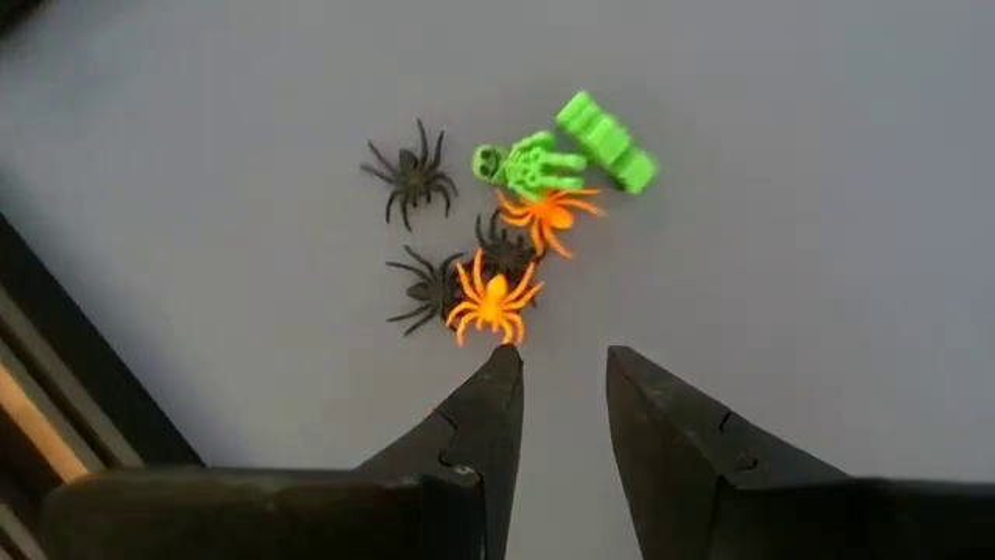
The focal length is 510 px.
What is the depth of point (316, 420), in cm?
18.0
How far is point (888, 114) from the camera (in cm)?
15.0
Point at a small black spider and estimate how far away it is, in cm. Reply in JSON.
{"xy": [415, 178], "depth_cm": 16.6}
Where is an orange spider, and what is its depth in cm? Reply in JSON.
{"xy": [492, 305], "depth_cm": 16.5}
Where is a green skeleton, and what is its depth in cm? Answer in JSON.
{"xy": [526, 168], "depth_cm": 15.4}
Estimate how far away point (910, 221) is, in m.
0.152
